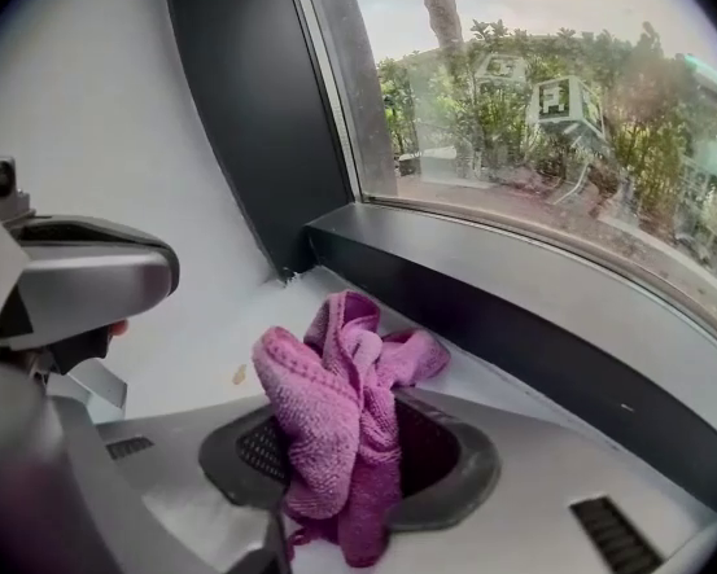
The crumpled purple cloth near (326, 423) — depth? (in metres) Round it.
It's about 0.05 metres away.
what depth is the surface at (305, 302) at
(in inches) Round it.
I'd say 7 inches.
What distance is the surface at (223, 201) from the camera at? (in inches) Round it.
About 7 inches from the camera.
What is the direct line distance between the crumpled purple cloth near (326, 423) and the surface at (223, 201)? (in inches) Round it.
Just about 8 inches.
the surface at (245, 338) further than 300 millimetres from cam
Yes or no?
no
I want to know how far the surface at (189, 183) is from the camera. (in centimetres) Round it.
Its depth is about 14 centimetres.
